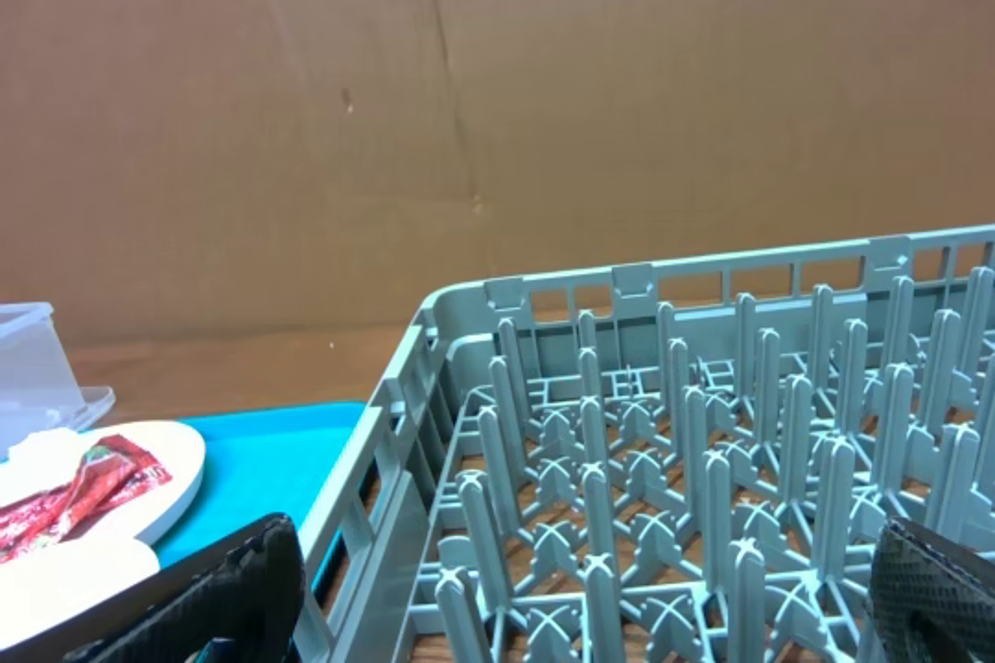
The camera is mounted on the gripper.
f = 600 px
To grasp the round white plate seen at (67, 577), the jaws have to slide left.
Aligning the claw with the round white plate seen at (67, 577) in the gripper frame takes 27 centimetres to the left and 17 centimetres down.
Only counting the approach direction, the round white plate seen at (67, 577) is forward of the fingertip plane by 15 centimetres.
